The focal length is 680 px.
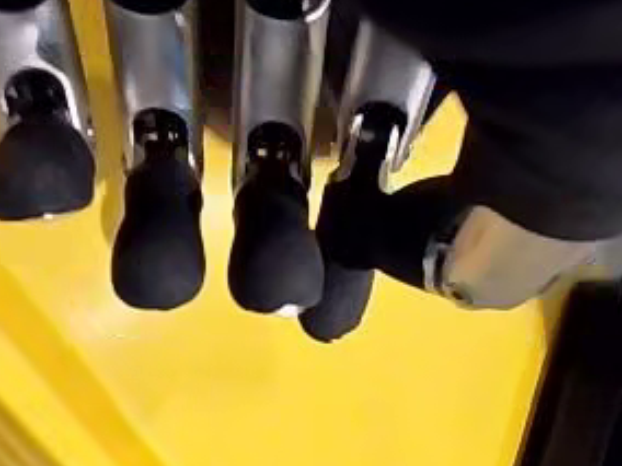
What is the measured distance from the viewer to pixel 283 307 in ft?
0.380

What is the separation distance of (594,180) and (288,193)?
54mm

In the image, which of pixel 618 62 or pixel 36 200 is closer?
pixel 618 62

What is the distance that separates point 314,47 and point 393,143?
0.026m

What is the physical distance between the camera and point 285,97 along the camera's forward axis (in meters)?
0.121

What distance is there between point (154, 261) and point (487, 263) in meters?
0.053

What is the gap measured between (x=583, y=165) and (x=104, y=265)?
0.386ft

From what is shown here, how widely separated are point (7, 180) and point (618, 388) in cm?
45.9

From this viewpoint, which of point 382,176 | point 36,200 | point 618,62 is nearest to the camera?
point 618,62

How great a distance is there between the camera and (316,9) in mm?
115

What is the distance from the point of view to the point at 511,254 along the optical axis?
0.345 ft

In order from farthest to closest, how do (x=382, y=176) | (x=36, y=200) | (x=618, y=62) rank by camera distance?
(x=382, y=176) → (x=36, y=200) → (x=618, y=62)

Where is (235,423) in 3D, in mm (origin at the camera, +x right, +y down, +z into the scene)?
(-22, 57, 196)

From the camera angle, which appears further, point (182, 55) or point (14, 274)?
point (14, 274)

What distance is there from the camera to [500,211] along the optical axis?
0.098 metres

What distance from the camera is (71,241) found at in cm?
15.7

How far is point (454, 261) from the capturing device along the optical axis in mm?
113

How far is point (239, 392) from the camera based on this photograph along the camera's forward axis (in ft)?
0.648

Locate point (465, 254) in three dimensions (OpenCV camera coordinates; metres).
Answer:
(0.024, 0.004, 0.110)

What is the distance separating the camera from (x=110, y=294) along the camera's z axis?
0.165m

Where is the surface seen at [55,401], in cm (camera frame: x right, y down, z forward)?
(-5.9, 3.9, 14.8)
